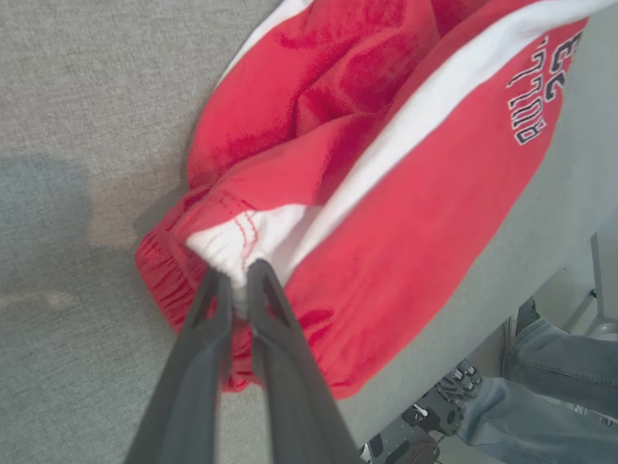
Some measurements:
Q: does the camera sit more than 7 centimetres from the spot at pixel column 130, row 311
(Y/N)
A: Y.
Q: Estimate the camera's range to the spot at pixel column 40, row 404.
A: Around 12.5 centimetres.
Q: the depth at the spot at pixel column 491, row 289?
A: Maybe 35.6 centimetres.
